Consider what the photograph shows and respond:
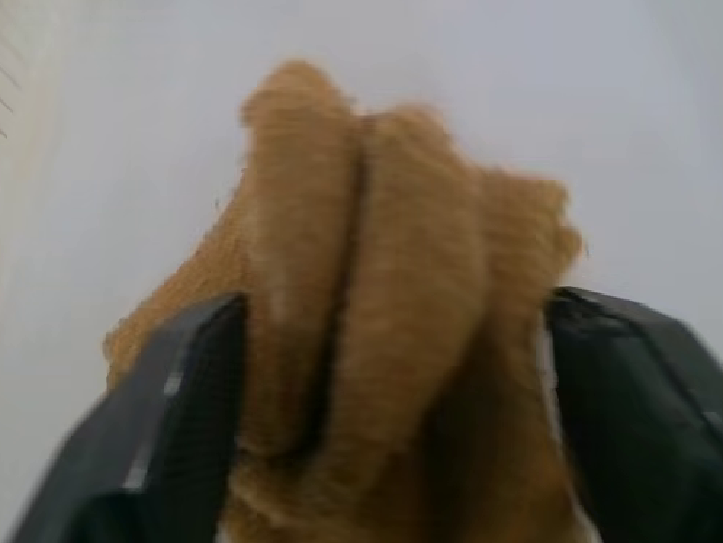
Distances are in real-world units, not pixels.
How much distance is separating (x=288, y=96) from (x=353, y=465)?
60 mm

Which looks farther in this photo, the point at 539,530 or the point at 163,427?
the point at 539,530

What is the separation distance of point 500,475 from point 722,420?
0.032 m

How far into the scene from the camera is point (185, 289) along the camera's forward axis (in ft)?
0.373

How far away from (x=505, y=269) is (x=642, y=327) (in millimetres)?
22

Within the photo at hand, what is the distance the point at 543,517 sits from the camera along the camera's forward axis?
0.084 m

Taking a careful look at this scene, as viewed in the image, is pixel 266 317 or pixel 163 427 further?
pixel 266 317

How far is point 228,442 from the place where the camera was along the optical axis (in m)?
0.083

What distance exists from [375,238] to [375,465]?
3.3 cm

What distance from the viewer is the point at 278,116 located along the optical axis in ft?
0.310

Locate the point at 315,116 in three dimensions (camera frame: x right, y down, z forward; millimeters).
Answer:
(-8, -26, 94)

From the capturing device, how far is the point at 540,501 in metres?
0.084

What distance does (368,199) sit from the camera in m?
0.090

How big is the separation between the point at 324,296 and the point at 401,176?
0.072ft

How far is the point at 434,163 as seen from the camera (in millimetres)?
89

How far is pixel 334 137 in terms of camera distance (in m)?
0.093

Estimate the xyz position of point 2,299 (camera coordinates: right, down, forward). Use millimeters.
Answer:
(-99, 8, 155)

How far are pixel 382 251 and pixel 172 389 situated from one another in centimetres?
3.5

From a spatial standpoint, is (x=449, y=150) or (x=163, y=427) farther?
(x=449, y=150)

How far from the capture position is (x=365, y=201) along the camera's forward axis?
90 mm

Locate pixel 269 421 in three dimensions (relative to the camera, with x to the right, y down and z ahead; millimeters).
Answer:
(-14, 24, 90)
